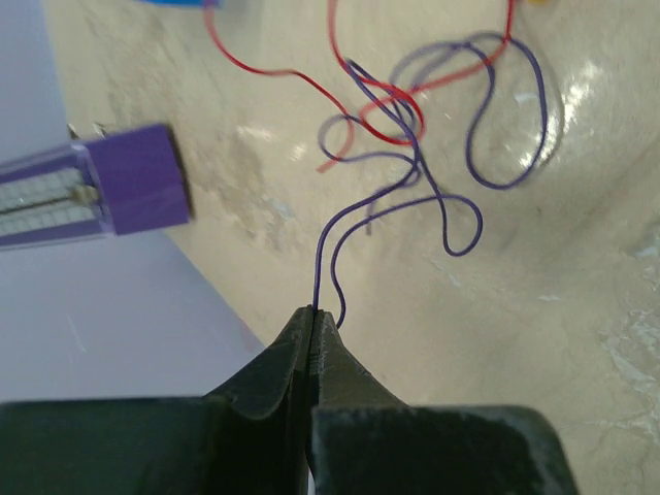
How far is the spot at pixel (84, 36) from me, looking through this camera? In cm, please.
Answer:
41.4 cm
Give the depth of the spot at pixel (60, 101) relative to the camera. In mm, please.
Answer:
578 mm
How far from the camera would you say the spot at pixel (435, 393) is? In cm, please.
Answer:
23.9 cm
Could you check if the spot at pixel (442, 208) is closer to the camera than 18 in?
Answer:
yes
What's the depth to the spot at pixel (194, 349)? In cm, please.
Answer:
42.6 cm
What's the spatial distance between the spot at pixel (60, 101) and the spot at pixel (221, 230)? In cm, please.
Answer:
42.4 cm
